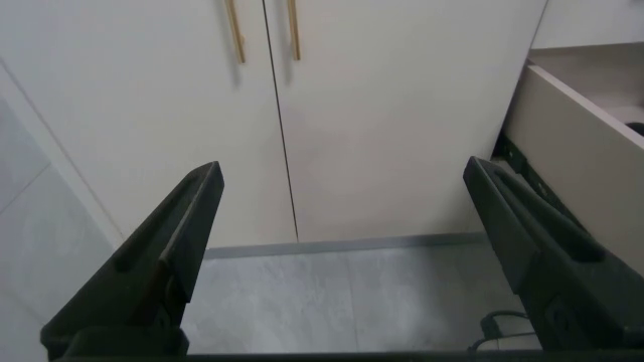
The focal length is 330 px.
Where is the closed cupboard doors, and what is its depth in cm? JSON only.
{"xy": [403, 121], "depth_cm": 58.5}
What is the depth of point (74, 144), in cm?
56.6
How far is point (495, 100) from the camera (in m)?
0.569
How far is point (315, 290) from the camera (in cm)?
83.4
